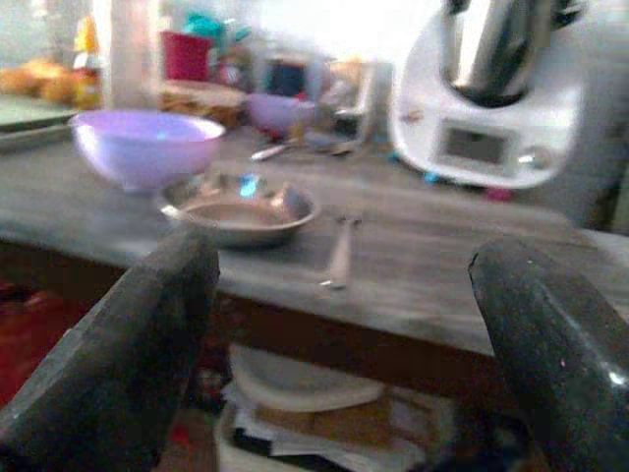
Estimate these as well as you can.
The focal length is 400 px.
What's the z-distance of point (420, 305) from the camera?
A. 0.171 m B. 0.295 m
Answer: B
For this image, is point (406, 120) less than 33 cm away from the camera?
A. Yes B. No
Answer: B
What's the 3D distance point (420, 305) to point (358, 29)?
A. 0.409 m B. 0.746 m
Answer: B
